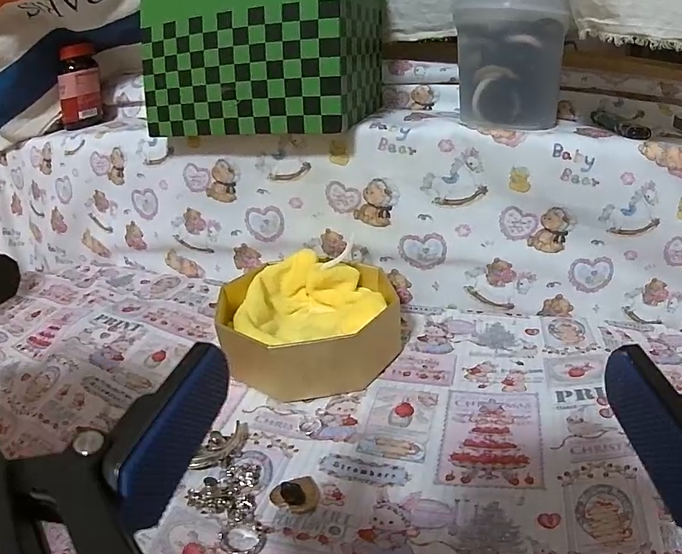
<question>What distance is the spot at pixel (673, 79) from the camera at?</question>
<answer>317 mm</answer>
<question>Measure how far the gold box at (310, 345) and the spot at pixel (646, 296) are from each other.</question>
<answer>261 mm</answer>
<question>Which is further into the scene, the spot at pixel (85, 195) or the gold box at (310, 345)?</question>
<answer>the spot at pixel (85, 195)</answer>
